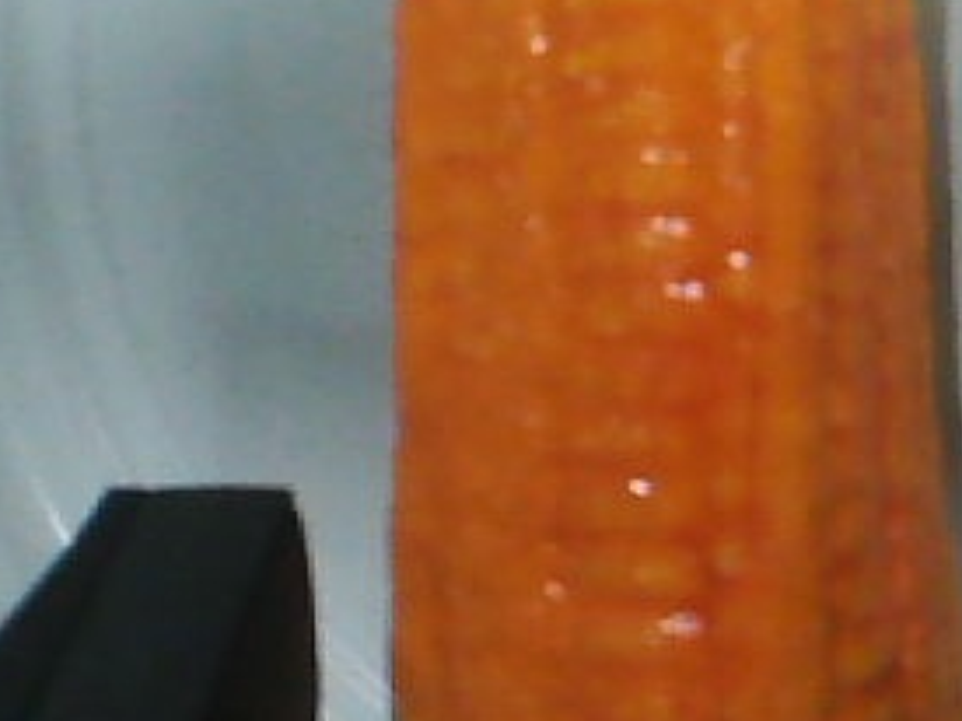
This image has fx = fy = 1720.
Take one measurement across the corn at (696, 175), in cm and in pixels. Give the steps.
Physical span ≈ 3.8 cm
Opposite edges: (400, 175), (925, 175)
Span in the image = 925 - 400 = 525 px
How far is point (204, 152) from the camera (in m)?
0.165
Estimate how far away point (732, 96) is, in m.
0.113
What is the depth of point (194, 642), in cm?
9.0
